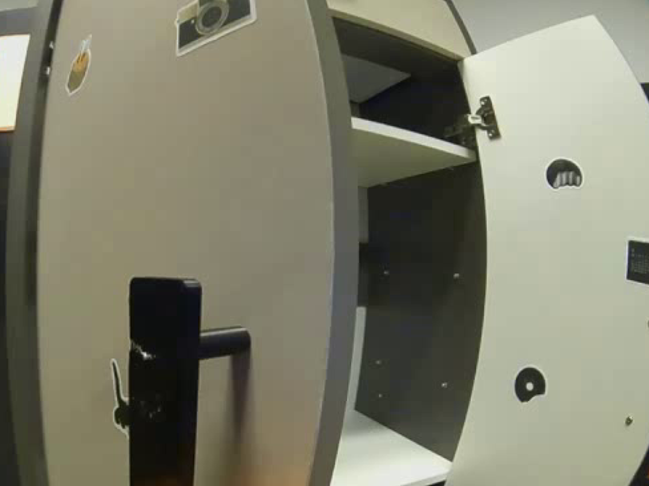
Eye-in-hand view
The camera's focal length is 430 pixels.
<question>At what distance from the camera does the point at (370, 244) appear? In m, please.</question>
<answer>0.721 meters, roughly.</answer>
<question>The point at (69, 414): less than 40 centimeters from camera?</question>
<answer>yes</answer>
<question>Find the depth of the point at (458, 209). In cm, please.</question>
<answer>That's 54.9 centimeters.</answer>
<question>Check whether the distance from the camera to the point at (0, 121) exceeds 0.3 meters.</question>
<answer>yes</answer>
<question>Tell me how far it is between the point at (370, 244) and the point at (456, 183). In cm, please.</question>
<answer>They're about 22.0 centimeters apart.</answer>
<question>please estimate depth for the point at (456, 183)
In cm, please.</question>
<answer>Maybe 55.1 centimeters.</answer>
